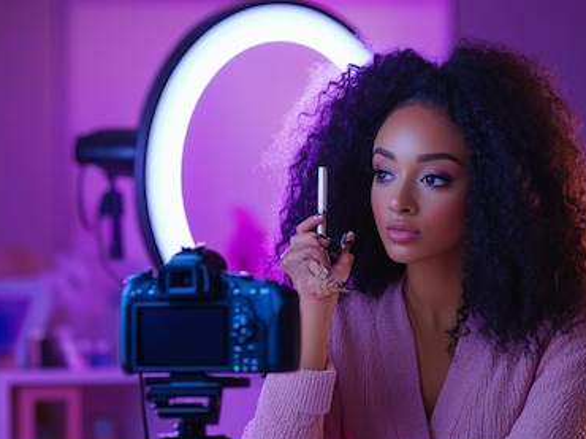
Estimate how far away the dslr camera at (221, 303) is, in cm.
158.1
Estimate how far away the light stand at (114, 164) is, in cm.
264.1
